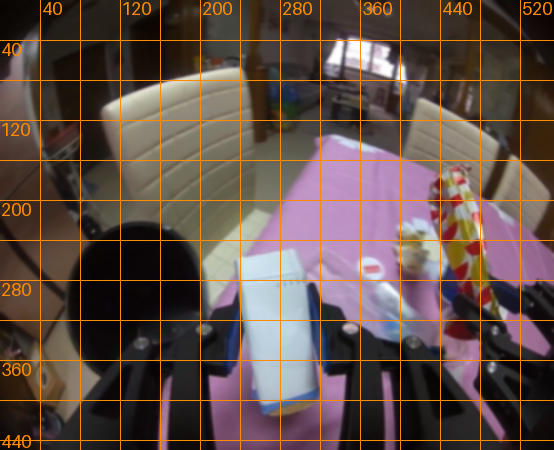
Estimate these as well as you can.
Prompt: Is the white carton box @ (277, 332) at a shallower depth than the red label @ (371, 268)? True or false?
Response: true

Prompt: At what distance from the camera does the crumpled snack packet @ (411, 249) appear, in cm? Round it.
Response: Around 26 cm.

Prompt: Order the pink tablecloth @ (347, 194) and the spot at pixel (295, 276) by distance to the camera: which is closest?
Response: Closer: the spot at pixel (295, 276)

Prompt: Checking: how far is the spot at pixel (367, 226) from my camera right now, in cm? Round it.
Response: Depth: 31 cm.

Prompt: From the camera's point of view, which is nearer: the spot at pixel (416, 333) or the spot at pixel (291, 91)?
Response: The spot at pixel (416, 333) is closer to the camera.

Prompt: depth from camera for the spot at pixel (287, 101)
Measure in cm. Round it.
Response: 216 cm, roughly.

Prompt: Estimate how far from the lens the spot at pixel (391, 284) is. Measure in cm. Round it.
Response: I'd estimate 24 cm.

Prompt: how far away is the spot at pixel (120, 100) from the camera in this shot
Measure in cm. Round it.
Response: 23 cm from the camera.

